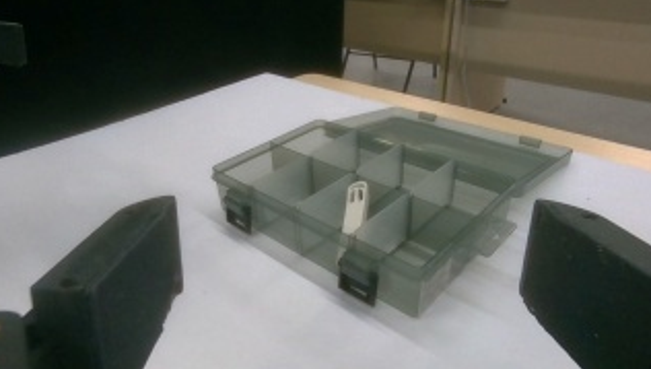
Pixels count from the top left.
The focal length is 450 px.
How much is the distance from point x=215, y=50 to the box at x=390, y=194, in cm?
roughly 56.0 centimeters

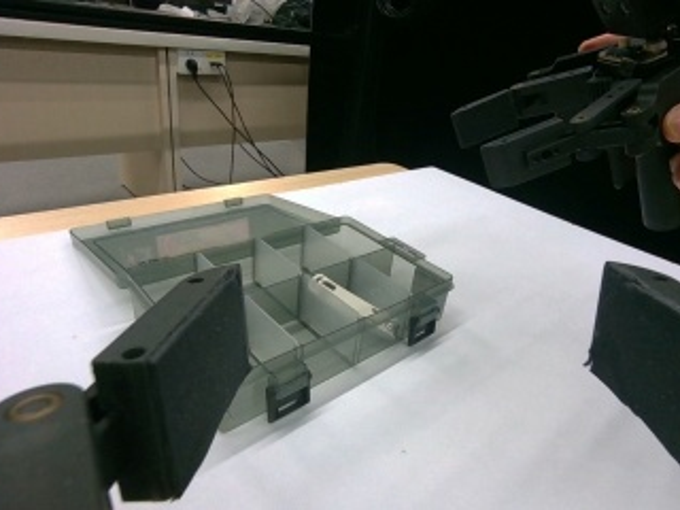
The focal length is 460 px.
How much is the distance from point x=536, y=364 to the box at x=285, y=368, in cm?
roughly 19.2 centimeters

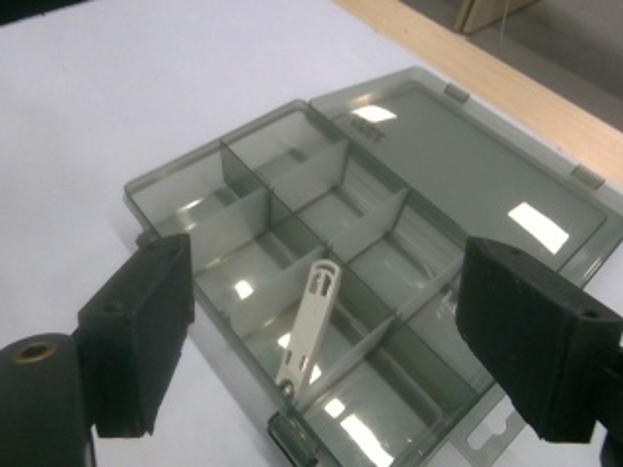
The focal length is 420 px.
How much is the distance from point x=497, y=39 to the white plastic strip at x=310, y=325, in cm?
roughly 174.8 centimeters

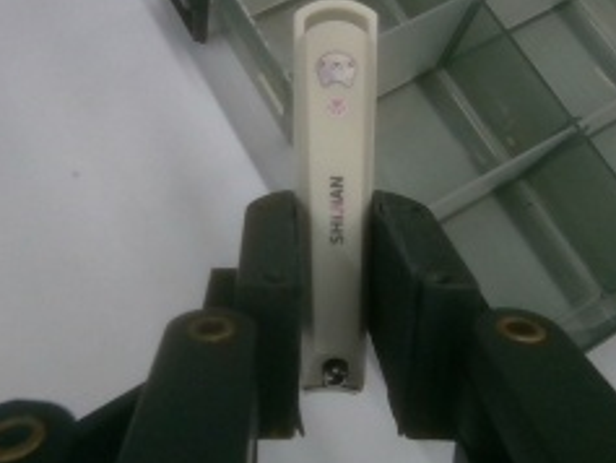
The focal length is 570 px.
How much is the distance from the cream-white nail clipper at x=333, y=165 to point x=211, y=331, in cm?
roughly 3.1 centimeters

